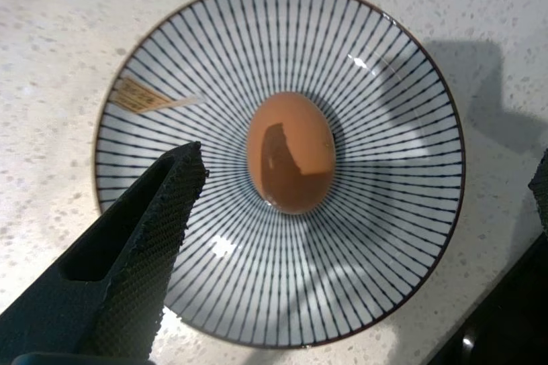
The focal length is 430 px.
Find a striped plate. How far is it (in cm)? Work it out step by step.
Position in the image: (184, 52)
Edges: (175, 10), (393, 312)
Span in the image = √((393 − 175)² + (312 − 10)²) = 372 px
Actual span ≈ 18.2 cm
Distance = focal length × actual span ÷ span in the image = 430 × 18.2 ÷ 372 = 21.0 cm
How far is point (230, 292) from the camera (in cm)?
22.6
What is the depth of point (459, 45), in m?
0.246
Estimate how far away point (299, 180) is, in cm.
19.1
